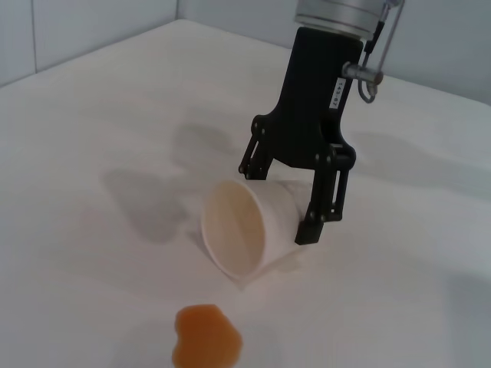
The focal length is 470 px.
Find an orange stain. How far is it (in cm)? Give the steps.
Location: (205, 337)
Edge pixels: (177, 336), (241, 336)
Apparent size = 241 − 177 = 64 px
Physical size ≈ 4.2 cm
Distance = focal length × physical size / apparent size = 470 × 4.2 / 64 = 30.8 cm
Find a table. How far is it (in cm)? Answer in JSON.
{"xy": [92, 254], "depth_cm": 34.9}
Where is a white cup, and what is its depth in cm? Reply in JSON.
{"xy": [246, 230], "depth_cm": 35.8}
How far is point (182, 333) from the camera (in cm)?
30.5
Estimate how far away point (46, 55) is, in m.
0.590
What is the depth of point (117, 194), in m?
0.414
